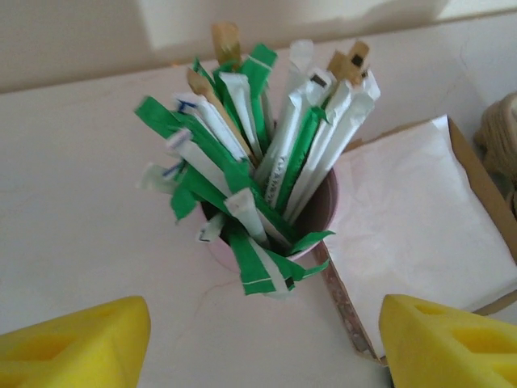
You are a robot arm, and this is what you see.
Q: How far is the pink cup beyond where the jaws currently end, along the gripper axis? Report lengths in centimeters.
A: 15.9 cm.
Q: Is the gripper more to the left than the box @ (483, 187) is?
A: Yep.
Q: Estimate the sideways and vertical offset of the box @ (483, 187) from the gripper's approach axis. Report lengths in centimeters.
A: 26.2 cm right, 8.3 cm down.
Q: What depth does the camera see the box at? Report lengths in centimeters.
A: 37.3 cm.
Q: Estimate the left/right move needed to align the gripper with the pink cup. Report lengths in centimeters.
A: 4.5 cm right.
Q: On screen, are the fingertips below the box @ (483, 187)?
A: Yep.
